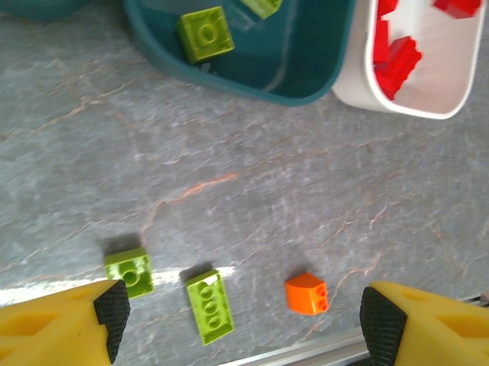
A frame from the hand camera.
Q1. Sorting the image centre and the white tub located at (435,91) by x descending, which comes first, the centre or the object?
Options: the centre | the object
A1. the object

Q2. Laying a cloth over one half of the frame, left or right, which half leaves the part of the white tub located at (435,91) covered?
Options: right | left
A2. right

